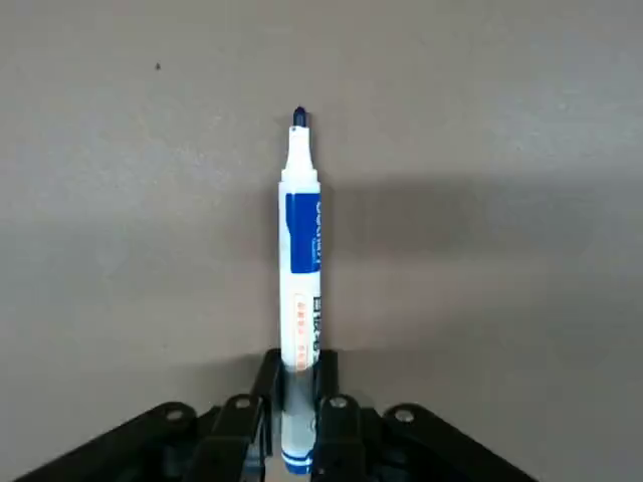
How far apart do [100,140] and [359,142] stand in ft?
0.32

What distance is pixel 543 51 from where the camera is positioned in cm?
13.9

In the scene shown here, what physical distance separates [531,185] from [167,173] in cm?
13.7

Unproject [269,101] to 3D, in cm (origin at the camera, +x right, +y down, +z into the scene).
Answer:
(-2.0, -5.3, 14.2)

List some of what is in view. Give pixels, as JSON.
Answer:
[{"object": "blue label band", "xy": [304, 236]}]

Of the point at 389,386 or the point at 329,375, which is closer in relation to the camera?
the point at 329,375

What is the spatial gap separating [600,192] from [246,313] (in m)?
0.14

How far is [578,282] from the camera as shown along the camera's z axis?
5.89 inches

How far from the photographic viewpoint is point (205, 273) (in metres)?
0.15

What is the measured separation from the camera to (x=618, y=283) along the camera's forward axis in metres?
0.15

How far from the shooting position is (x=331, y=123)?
143mm

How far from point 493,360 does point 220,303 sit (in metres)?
0.11

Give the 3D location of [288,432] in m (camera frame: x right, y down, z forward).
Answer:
(-0.013, 0.069, 0.143)

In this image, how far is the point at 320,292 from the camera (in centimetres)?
15.0

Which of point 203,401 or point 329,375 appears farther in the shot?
point 203,401

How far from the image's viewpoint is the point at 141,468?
0.302 ft

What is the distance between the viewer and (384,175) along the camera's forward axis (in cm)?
14.5
